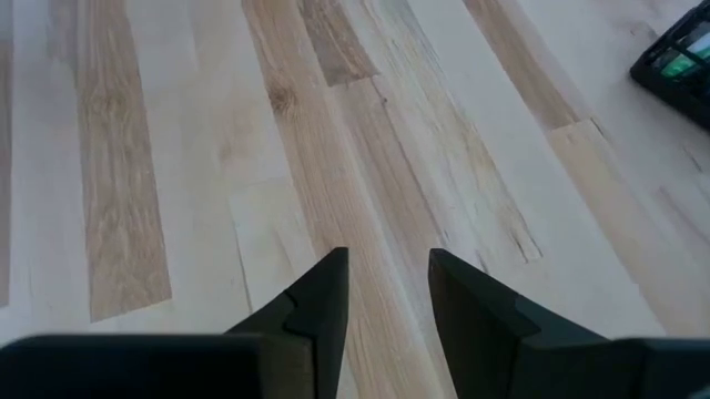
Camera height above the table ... 22 centimeters.
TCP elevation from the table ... 11 centimeters.
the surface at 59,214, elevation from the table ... 0 centimeters.
